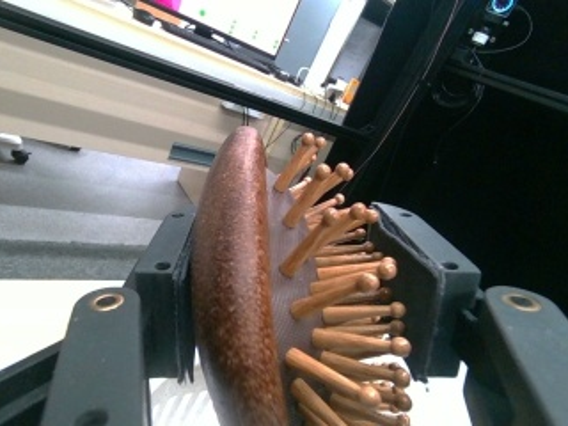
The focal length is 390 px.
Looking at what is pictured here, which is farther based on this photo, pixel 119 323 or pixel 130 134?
pixel 130 134

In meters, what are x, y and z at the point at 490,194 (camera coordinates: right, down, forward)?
(0.648, -0.059, 1.277)

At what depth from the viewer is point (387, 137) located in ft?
4.365

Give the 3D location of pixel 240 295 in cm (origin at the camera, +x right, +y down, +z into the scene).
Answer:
(-0.8, 1.5, 6.7)

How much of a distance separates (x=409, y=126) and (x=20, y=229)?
1353 millimetres

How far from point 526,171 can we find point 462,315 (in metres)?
1.316

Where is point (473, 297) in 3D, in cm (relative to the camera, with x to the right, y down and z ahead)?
(3.7, 1.7, 8.0)

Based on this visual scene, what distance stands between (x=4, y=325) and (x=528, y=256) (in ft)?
4.249

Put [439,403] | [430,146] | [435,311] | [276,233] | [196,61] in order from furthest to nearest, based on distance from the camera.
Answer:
[430,146], [196,61], [439,403], [276,233], [435,311]

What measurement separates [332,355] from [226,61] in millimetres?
1309

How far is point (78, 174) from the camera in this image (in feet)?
5.362

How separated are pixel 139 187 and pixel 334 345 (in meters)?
1.852

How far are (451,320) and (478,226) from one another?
4.452ft

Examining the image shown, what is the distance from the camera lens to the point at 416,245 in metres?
0.089

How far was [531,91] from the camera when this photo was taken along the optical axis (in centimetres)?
113.3

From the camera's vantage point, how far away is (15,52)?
93.9cm

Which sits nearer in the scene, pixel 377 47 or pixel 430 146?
pixel 377 47

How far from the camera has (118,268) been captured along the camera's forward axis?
126.8 cm

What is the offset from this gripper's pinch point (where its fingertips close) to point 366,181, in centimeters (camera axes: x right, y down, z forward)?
(29.0, -11.8, 128.9)

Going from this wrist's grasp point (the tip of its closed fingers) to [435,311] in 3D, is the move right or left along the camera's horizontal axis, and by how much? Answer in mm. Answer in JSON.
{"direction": "right", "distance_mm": 31}

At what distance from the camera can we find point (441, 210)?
4.603 ft

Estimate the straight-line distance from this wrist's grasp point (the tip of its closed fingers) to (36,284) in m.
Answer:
0.286

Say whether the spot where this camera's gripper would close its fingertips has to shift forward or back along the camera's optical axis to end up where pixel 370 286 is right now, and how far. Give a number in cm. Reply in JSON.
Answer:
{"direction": "back", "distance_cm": 3.1}

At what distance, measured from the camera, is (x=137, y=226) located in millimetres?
1522

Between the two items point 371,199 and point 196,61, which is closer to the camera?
point 196,61

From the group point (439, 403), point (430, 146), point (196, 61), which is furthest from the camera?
point (430, 146)

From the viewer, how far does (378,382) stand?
79 mm
